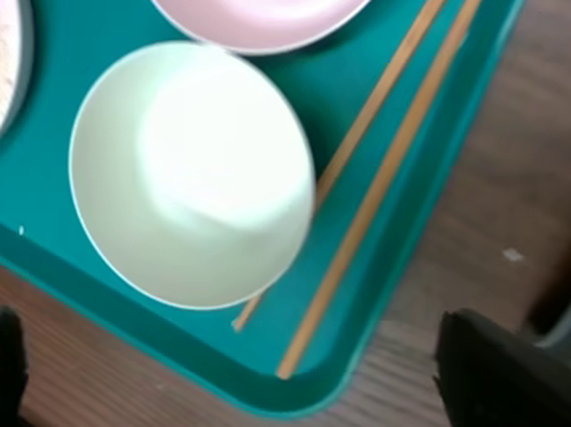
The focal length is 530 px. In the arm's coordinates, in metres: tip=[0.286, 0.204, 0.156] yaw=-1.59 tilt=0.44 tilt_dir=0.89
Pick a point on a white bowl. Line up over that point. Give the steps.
White bowl: at (191, 153)
Where the gripper would land: (354, 166)
Error right in the image: about -0.083 m
Error up in the image: about 0.000 m
Image right, in the arm's axes = (cos(yaw), sin(yaw)) = (cos(-1.59), sin(-1.59)) = (-0.019, -1.000)
Image up, in the arm's axes = (-sin(yaw), cos(yaw)) = (1.000, -0.019)
Move = error right * image right + error up * image up = -0.083 * (-0.019, -1.000) + 0.000 * (1.000, -0.019) = (0.002, 0.083) m
New position = tip + move = (0.286, 0.204) + (0.002, 0.083) = (0.288, 0.287) m
Distance to move = sqrt(0.002^2 + 0.083^2) = 0.083 m
Lined up before moving (within 0.02 m)? 0.083 >= 0.02, so no
